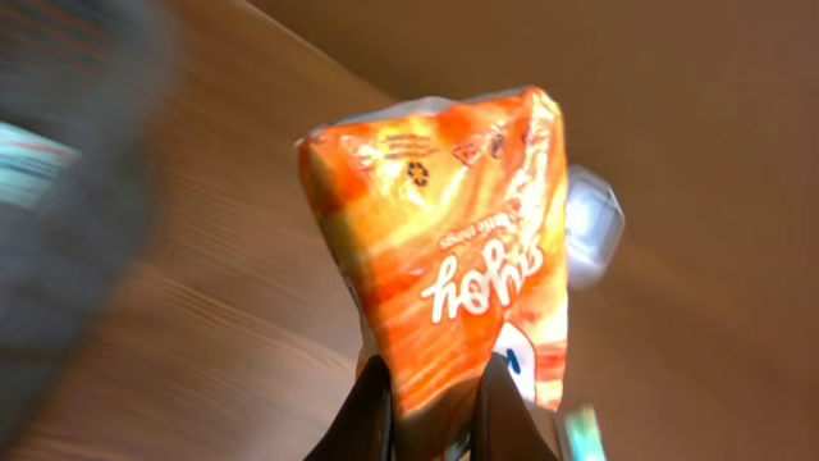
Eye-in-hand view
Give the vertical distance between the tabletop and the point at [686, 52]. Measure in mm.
274 millimeters.
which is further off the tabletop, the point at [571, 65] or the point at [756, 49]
The point at [756, 49].
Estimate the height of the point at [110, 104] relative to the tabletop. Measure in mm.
0 millimeters.
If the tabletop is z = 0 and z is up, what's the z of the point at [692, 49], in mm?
281 millimeters.
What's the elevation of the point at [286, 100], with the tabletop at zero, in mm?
0 millimeters.
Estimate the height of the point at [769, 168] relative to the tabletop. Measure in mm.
223 millimeters.
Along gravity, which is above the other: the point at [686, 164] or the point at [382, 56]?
The point at [686, 164].
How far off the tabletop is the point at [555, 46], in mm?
195 millimeters.
